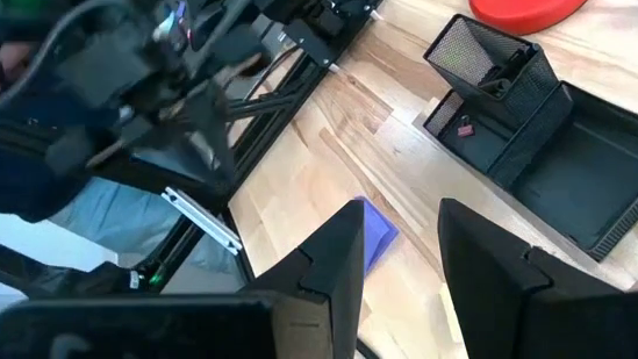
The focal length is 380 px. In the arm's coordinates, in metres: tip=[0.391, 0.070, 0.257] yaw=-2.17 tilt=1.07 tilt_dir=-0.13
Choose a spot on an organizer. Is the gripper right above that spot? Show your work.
Organizer: pixel (589, 160)
Where the gripper would land: (607, 311)
Error right in the picture ≈ 0.021 m, ignoring height (the point only appears left of the landing spot because of the viewpoint)
Error up in the picture ≈ 0.121 m
Picture right, in the arm's axes = (cos(yaw), sin(yaw)) = (cos(-2.17), sin(-2.17)) = (-0.564, -0.826)
Picture up, in the arm's axes = (-sin(yaw), cos(yaw)) = (0.826, -0.564)
Move = error right × picture right + error up × picture up = 0.021 × (-0.564, -0.826) + 0.121 × (0.826, -0.564) = (0.088, -0.086) m
New position = tip + move = (0.391, 0.070) + (0.088, -0.086) = (0.479, -0.016) m
Distance to move = √(0.088² + (-0.086)²) = 0.123 m
Lined up (within 0.02 m)? 0.123 ≥ 0.02, so no
